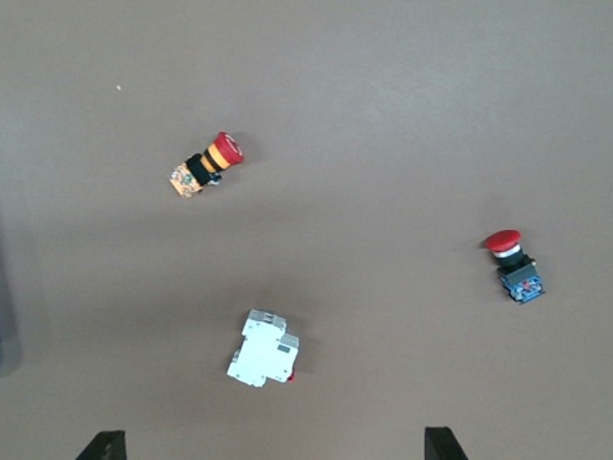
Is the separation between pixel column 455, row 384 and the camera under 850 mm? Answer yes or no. Yes
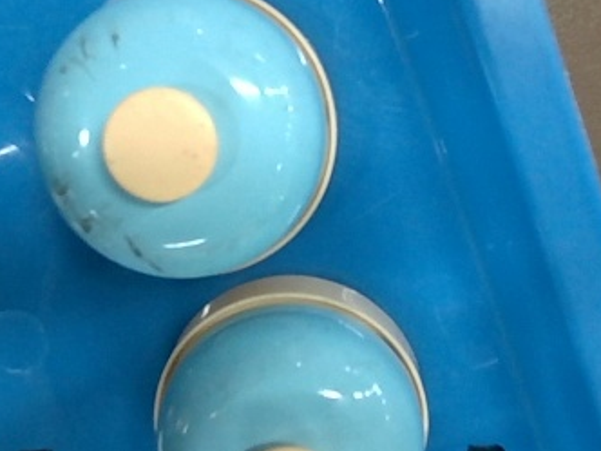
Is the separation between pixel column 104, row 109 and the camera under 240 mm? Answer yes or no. Yes
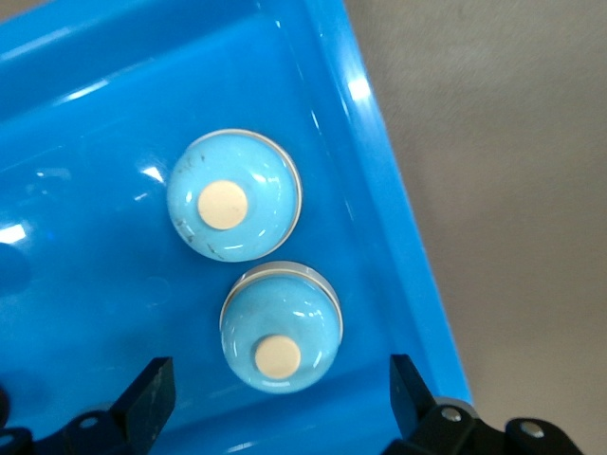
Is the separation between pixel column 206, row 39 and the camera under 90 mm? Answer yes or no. No
